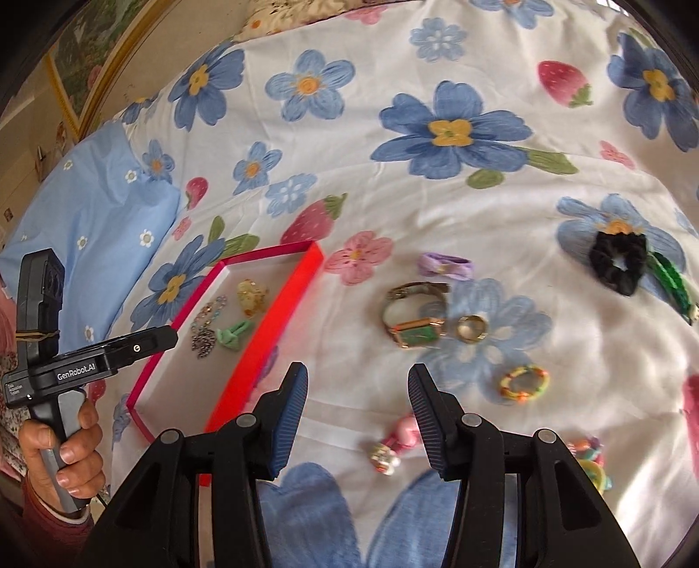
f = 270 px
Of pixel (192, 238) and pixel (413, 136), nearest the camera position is pixel (413, 136).
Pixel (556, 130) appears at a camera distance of 288 mm.
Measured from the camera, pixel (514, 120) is 327 mm away.
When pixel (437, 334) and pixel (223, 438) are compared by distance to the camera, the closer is pixel (223, 438).
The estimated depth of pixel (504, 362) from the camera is 164 mm.
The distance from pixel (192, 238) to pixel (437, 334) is 595 mm.
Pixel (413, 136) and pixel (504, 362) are 416 mm apart.
